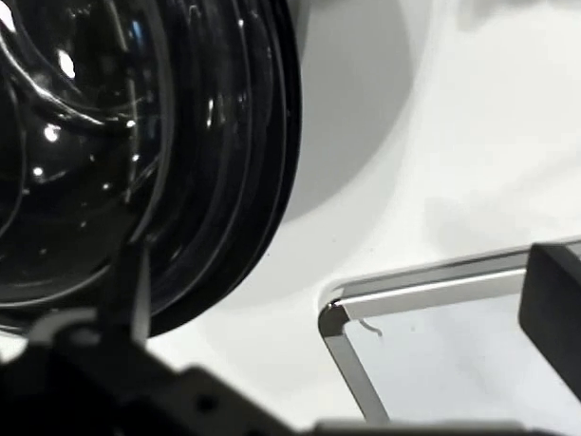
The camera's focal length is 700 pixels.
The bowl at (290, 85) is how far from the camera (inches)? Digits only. 9.4
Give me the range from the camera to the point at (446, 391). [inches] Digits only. 15.1
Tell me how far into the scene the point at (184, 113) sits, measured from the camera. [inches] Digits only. 9.6
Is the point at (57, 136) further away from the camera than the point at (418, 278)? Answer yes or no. no
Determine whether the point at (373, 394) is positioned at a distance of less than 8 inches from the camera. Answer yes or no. no
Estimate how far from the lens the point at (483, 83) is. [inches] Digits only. 11.7
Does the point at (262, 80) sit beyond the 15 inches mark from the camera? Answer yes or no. no
